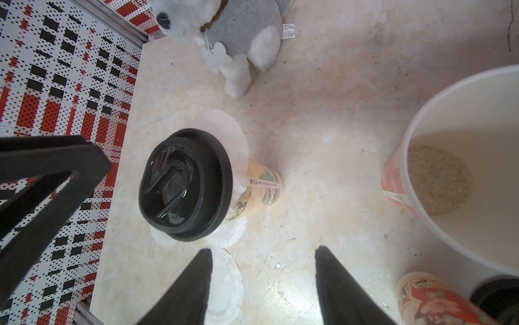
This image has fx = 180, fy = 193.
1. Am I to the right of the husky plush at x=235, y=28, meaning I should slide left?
Yes
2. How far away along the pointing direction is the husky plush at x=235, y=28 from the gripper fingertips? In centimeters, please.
25.9 centimeters
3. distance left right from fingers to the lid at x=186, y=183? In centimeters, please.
Left by 5.8 centimeters
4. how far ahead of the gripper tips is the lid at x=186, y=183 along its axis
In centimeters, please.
5.3 centimeters
